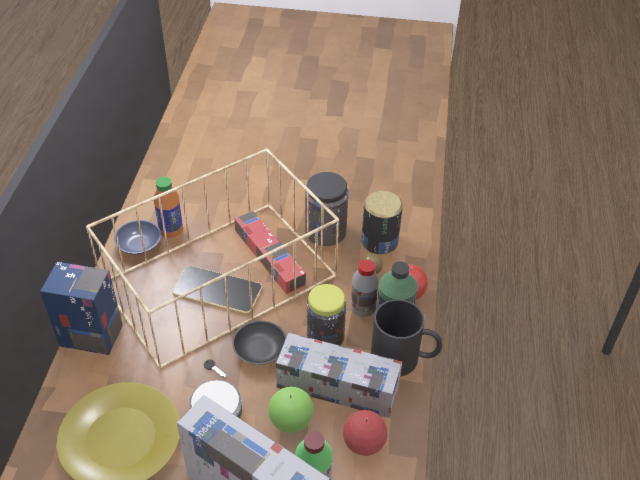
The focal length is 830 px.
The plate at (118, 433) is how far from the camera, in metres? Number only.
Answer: 1.35
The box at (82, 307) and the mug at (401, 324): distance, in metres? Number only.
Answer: 0.54
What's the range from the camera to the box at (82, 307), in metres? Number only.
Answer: 1.38
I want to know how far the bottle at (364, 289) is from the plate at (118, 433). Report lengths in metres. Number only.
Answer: 0.48
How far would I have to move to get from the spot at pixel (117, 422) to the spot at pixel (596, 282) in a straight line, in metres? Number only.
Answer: 1.85
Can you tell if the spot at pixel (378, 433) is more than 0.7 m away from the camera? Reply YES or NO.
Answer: YES
